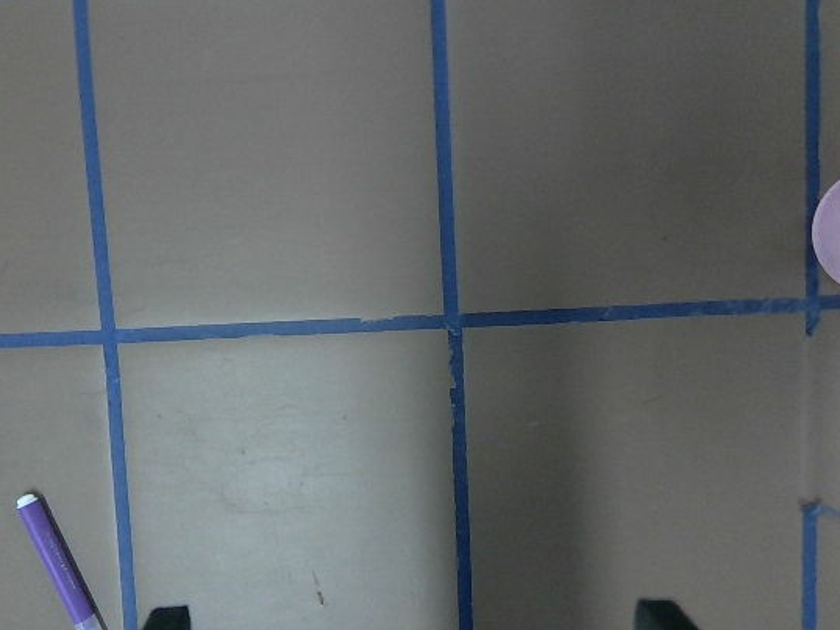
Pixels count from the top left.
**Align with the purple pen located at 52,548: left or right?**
left

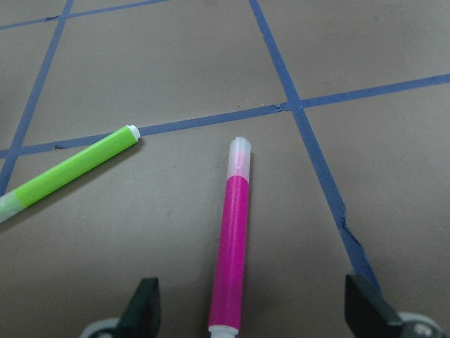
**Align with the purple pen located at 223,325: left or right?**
left

